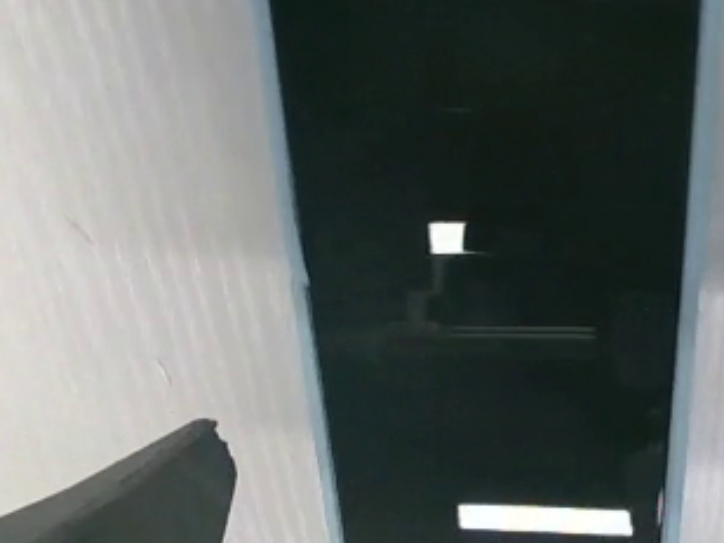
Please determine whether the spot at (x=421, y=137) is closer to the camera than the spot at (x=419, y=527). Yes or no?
yes

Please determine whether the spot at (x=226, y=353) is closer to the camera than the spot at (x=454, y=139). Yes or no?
no

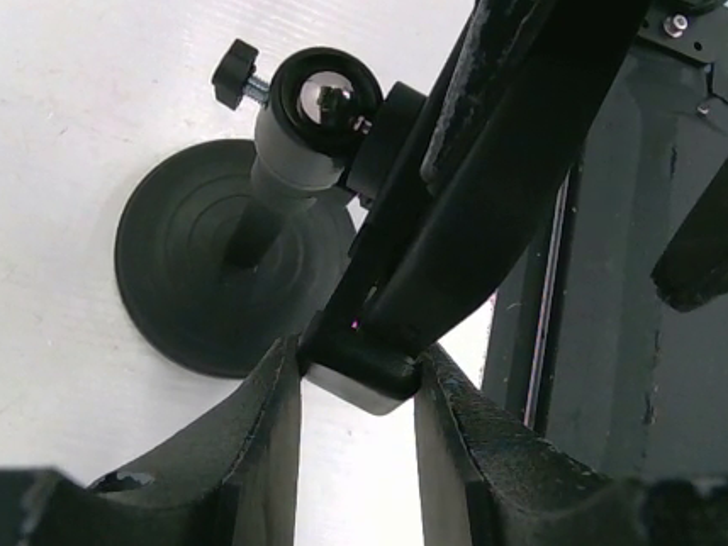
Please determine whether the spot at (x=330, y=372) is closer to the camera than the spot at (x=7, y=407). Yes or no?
yes

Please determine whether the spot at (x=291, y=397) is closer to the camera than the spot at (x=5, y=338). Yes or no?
yes

